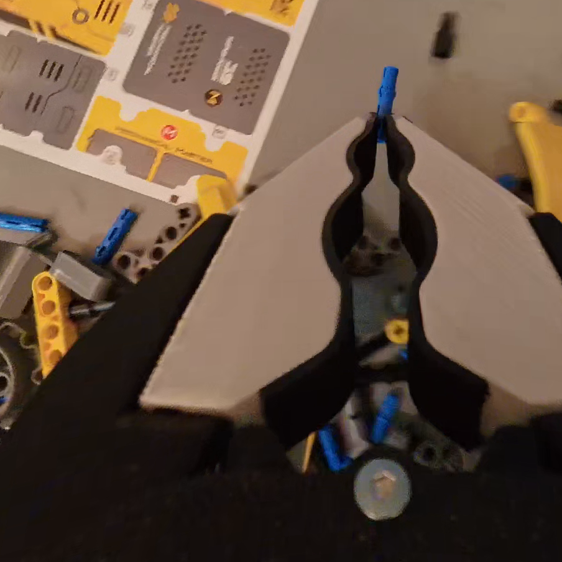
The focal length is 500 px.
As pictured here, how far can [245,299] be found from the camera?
0.273 feet

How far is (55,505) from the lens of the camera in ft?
0.22

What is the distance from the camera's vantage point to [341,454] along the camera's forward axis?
7.37 inches

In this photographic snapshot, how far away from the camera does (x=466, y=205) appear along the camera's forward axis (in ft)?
0.30

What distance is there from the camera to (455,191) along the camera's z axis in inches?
3.75

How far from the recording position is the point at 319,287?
0.271 ft

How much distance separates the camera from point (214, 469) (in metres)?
0.07

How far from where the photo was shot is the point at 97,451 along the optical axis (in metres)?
0.07

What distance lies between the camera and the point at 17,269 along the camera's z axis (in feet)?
0.62
